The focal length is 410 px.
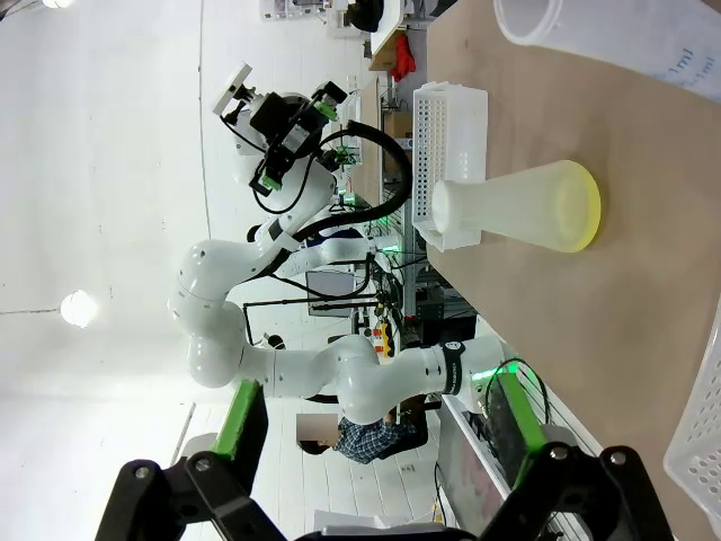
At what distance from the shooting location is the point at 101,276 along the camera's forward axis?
4502 mm

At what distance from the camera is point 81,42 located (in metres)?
3.547

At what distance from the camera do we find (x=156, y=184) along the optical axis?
4.323 metres

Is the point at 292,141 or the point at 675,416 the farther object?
the point at 292,141

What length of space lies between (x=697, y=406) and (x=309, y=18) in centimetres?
504.6

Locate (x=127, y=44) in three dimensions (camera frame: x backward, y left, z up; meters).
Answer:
(-3.719, 2.781, 2.752)

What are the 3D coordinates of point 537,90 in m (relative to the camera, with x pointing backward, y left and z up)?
(-0.466, -0.232, 0.245)

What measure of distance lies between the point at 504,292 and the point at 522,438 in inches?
21.46

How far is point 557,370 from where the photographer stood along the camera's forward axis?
0.478 metres

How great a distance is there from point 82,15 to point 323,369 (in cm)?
544.4

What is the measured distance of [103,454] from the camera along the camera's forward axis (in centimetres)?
279.1

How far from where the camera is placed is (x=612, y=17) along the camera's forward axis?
0.490 feet

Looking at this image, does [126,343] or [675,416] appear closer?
[675,416]

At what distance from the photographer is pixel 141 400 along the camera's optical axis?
11.745ft

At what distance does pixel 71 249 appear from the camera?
4.305 meters

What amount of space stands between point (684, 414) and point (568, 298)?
0.268m

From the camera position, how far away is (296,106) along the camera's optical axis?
0.483 meters

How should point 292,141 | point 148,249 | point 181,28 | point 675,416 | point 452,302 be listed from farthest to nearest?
point 148,249
point 181,28
point 452,302
point 292,141
point 675,416

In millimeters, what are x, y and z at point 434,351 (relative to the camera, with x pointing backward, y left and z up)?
(-912, -164, -170)

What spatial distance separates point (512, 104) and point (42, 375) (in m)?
5.335

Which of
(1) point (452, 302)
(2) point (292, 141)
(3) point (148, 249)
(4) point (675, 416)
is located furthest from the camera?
(3) point (148, 249)

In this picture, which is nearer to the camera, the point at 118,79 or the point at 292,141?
the point at 292,141

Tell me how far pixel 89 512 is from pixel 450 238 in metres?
3.207
